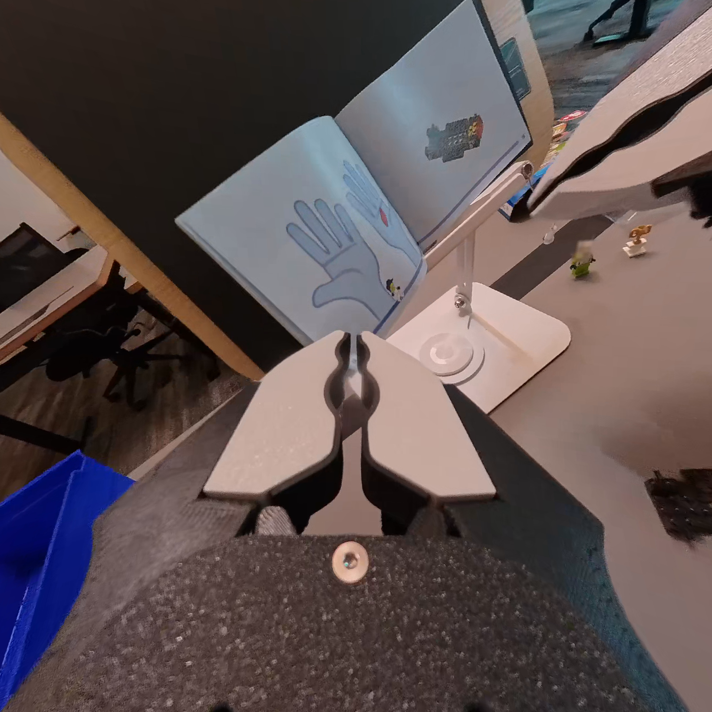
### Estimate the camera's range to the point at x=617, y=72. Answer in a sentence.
The camera is 1.961 m from the point at x=617, y=72.

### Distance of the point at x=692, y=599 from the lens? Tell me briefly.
0.187 m.

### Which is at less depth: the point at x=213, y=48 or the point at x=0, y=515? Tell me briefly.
Looks like the point at x=213, y=48.

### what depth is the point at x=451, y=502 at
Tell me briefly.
Estimated at 0.062 m.

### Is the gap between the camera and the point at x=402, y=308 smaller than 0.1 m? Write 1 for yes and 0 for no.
0

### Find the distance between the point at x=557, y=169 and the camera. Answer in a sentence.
It's roughly 0.168 m from the lens.

